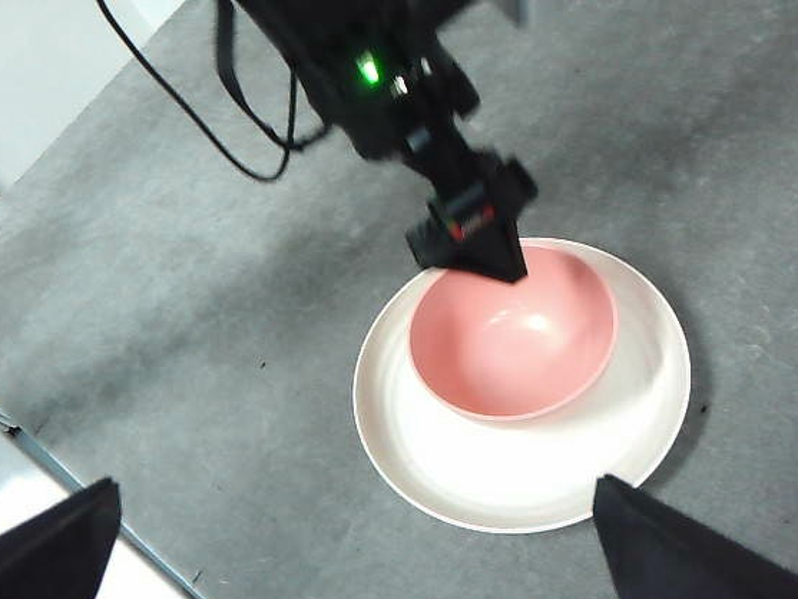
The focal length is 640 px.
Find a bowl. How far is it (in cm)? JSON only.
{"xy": [506, 351], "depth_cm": 42.5}
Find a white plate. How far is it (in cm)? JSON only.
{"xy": [522, 476], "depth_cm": 38.4}
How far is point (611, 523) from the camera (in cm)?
11.4
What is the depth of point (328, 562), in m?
0.40
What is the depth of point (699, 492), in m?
0.35
